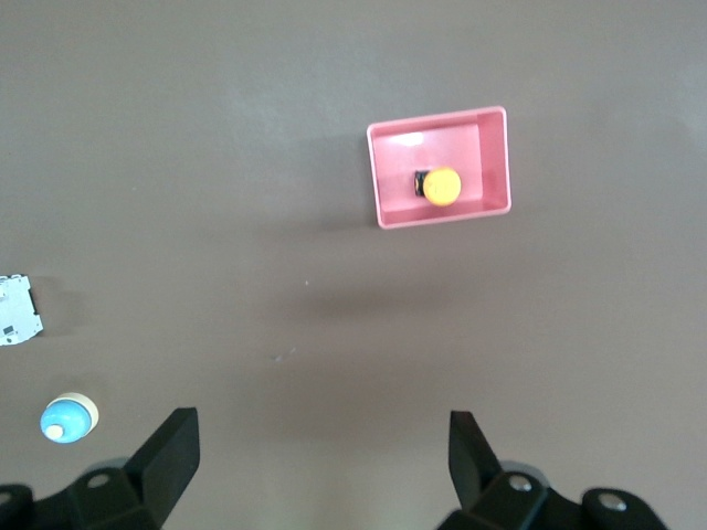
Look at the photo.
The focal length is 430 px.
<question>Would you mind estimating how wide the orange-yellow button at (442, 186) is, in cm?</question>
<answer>around 4.0 cm</answer>
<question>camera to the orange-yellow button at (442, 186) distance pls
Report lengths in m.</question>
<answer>around 0.442 m</answer>
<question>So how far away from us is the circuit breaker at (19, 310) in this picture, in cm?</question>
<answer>around 51.0 cm</answer>
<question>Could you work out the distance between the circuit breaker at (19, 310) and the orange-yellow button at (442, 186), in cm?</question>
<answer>around 51.9 cm</answer>
